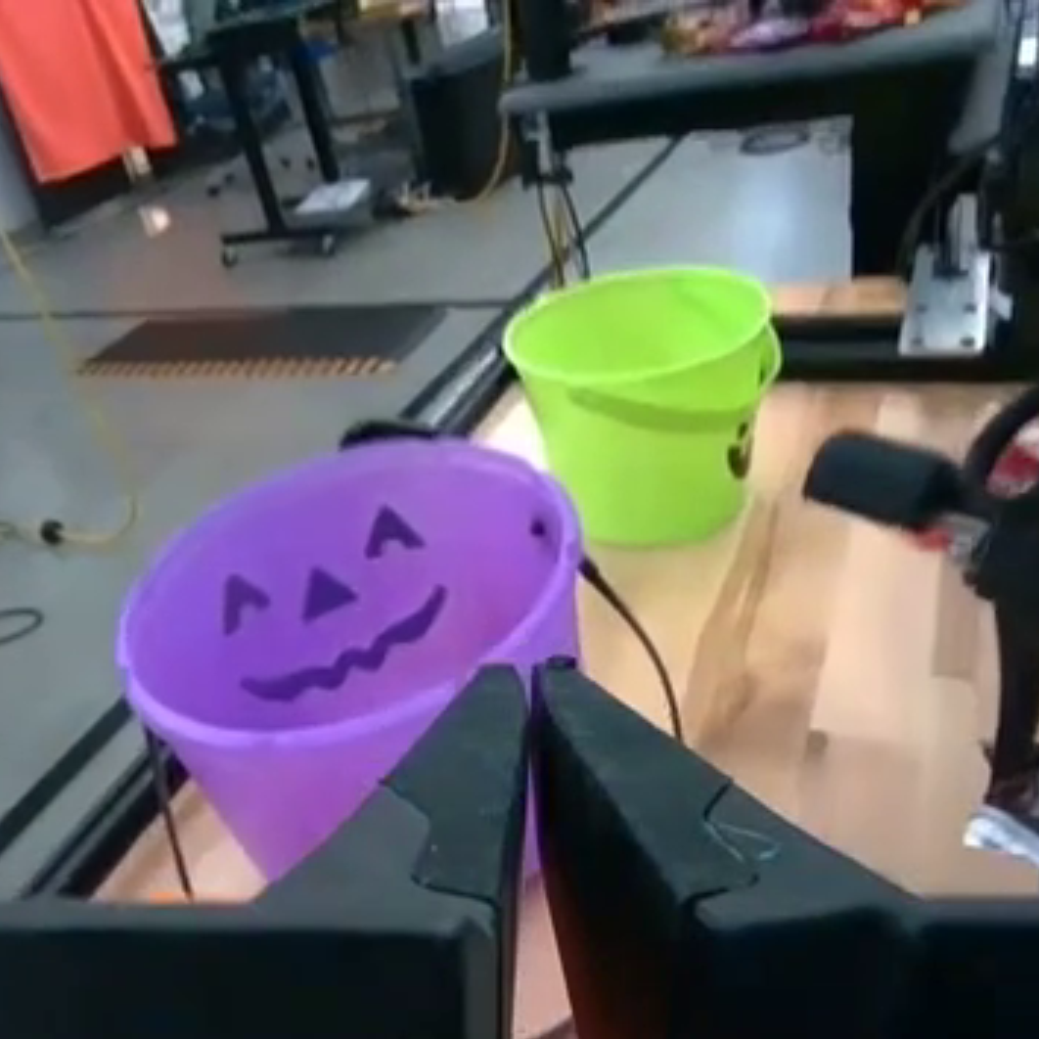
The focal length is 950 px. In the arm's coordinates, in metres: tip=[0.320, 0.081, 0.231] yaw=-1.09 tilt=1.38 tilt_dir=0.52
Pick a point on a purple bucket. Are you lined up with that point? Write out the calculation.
Purple bucket: at (344, 632)
Spot straight below the gripper: below the image
Gap right in the image: about -0.094 m
Gap up in the image: about 0.278 m
Image right, in the arm's axes = (cos(yaw), sin(yaw)) = (cos(-1.09), sin(-1.09)) = (0.462, -0.887)
Image up, in the arm's axes = (-sin(yaw), cos(yaw)) = (0.887, 0.462)
Move = gap right * image right + gap up * image up = -0.094 * (0.462, -0.887) + 0.278 * (0.887, 0.462) = (0.203, 0.212) m
New position = tip + move = (0.320, 0.081) + (0.203, 0.212) = (0.523, 0.293) m
Length of the move = sqrt(0.203^2 + 0.212^2) = 0.294 m
Lined up (within 0.02 m)? 0.294 >= 0.02, so no
